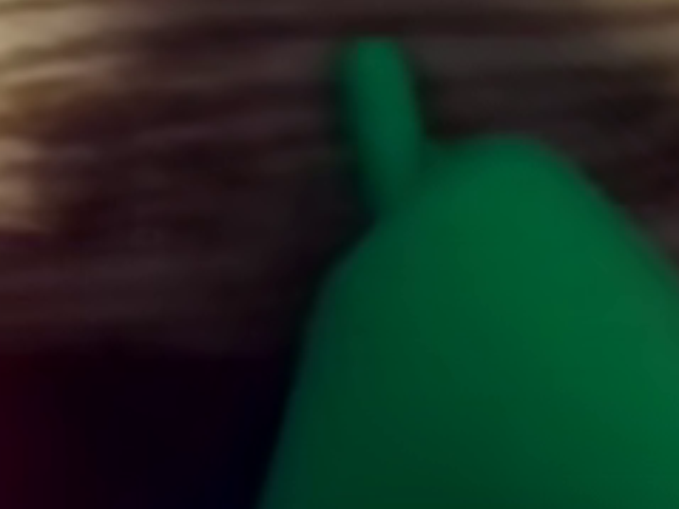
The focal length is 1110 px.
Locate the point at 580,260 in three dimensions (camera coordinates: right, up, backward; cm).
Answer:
(2.2, -0.1, -9.8)

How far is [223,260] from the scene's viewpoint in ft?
0.42

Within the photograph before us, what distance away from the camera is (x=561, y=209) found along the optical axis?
10.2 centimetres

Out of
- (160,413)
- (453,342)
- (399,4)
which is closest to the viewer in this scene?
(453,342)

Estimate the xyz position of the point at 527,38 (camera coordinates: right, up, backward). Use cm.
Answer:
(2.0, 2.3, -11.6)

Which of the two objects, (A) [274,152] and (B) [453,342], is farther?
(A) [274,152]

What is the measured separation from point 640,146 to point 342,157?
3.4 centimetres

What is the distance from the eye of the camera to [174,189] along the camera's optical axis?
126mm

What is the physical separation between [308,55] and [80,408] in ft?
0.17

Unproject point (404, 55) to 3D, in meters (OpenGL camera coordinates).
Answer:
(0.007, 0.021, -0.117)

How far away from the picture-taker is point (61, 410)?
0.13 metres

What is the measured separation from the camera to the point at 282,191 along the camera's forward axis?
125mm

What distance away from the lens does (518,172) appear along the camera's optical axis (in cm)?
10.5

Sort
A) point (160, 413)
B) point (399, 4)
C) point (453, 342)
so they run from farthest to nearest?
1. point (160, 413)
2. point (399, 4)
3. point (453, 342)

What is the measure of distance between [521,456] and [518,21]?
49 millimetres

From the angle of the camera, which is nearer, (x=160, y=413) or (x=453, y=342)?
(x=453, y=342)

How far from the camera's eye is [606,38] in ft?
0.38

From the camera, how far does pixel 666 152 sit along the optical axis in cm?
12.1

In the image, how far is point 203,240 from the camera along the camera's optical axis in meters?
0.13

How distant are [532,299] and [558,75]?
0.03 metres

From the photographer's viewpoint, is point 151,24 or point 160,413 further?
point 160,413

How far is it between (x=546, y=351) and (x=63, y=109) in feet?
0.20
